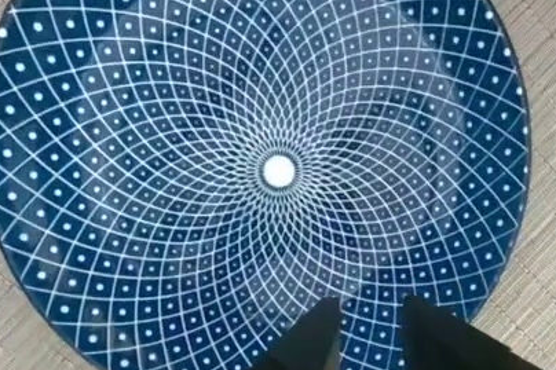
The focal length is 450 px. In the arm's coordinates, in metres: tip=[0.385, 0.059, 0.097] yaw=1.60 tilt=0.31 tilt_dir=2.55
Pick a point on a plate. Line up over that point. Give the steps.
Plate: at (256, 167)
Spot straight below the gripper: (311, 256)
Gap right in the image ≈ -0.024 m
Gap up in the image ≈ 0.040 m
Image right, in the arm's axes = (cos(yaw), sin(yaw)) = (cos(1.60), sin(1.60)) = (-0.029, 1.000)
Image up, in the arm's axes = (-sin(yaw), cos(yaw)) = (-1.000, -0.029)
Move = gap right * image right + gap up * image up = -0.024 * (-0.029, 1.000) + 0.040 * (-1.000, -0.029) = (-0.039, -0.025) m
Goal = tip + move = (0.385, 0.059) + (-0.039, -0.025) = (0.346, 0.034) m
Distance to move = sqrt((-0.039)^2 + (-0.025)^2) = 0.046 m
Lined up before moving (within 0.02 m)? 0.046 >= 0.02, so no
